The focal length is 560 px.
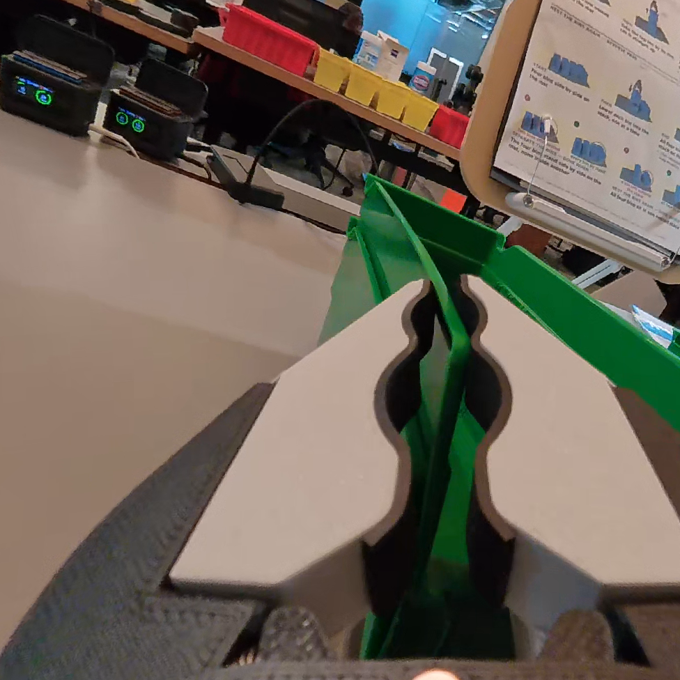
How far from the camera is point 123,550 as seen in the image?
0.074m

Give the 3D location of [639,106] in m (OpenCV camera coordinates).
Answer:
(0.338, -0.264, 0.571)

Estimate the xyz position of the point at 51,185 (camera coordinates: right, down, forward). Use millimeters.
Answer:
(-222, -125, 502)

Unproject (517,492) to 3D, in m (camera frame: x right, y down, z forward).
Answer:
(0.024, 0.020, 0.072)

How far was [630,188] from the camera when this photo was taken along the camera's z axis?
0.574 metres

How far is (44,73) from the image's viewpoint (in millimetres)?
595

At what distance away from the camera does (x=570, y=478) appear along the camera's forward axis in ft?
0.239

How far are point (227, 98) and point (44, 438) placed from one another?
202.6 centimetres

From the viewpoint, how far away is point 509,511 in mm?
70

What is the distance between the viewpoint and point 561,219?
553 mm

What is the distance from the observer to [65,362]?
0.319 meters

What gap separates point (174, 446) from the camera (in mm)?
292

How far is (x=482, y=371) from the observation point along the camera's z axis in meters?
0.098

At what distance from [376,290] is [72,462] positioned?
0.148m
